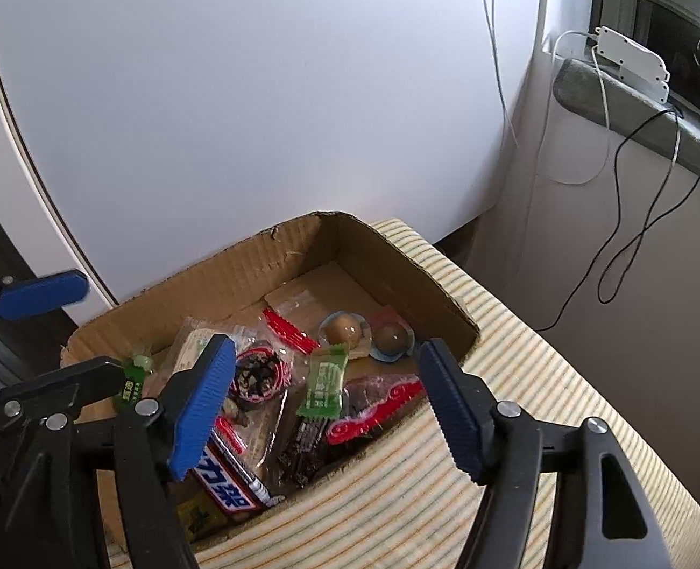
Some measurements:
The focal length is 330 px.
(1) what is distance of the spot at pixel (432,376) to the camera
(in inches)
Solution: Its depth is about 3.9 inches.
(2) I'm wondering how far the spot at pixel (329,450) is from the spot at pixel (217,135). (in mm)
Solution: It comes to 225 millimeters.
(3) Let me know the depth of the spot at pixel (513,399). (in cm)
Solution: The camera is 22.8 centimeters from the spot at pixel (513,399).
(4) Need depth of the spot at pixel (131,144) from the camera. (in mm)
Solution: I'd estimate 166 millimeters.
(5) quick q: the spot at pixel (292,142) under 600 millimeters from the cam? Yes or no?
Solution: yes
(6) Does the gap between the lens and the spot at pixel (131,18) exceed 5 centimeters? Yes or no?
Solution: yes
